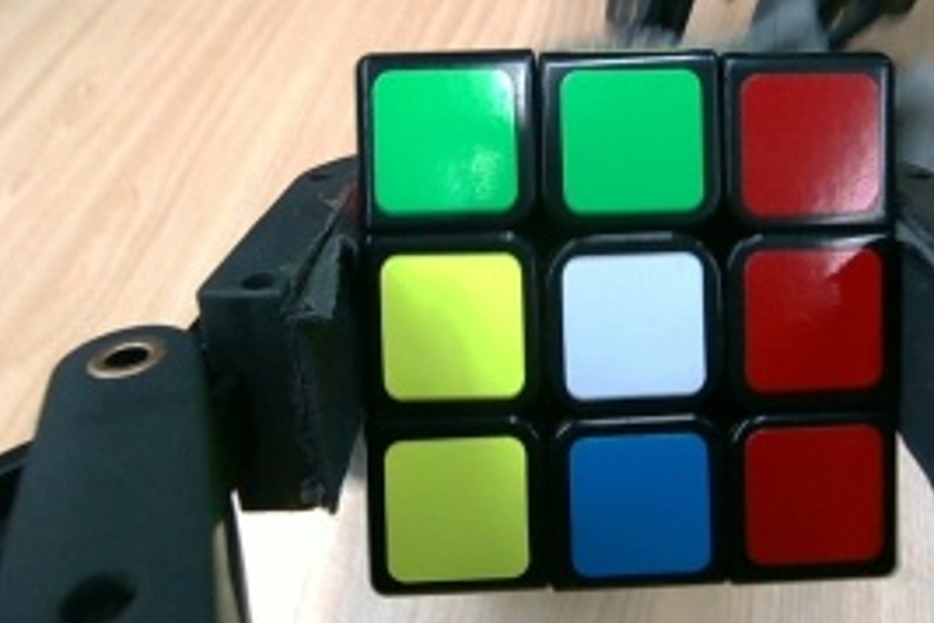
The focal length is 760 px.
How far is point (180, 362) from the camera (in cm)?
6.9
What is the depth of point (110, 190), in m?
0.304
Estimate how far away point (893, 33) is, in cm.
27.8
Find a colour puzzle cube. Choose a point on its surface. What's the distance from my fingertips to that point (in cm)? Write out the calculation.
Where the fingertips would meet: at (624, 278), depth ≈ 11.4 cm
Colour puzzle cube: at (634, 271), depth ≈ 8.6 cm
Ahead = object depth - fingertip depth = 8.6 - 11.4 = -2.8 cm
Right of the fingertips ≈ -0.1 cm
Down from the fingertips ≈ -0.3 cm
Distance = √(ahead² + right² + down²) = √((-2.8)² + (-0.1)² + (-0.3)²) = 2.8 cm
